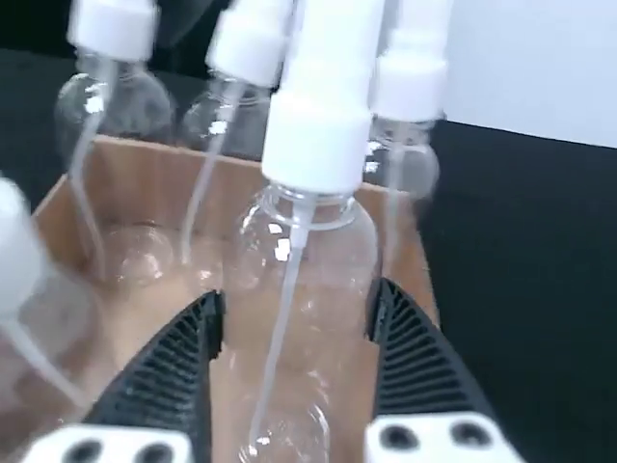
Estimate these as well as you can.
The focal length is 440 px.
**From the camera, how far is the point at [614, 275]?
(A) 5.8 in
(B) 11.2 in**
(B) 11.2 in

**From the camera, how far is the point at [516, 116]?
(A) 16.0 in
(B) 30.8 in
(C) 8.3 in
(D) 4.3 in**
(B) 30.8 in

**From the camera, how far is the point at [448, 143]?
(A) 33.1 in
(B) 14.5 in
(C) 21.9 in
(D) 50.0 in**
(B) 14.5 in

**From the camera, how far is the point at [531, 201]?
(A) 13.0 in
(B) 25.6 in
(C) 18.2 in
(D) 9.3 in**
(A) 13.0 in

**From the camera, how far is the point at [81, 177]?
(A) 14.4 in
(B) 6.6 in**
(B) 6.6 in

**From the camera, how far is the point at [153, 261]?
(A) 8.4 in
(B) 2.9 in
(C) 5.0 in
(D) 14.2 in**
(A) 8.4 in

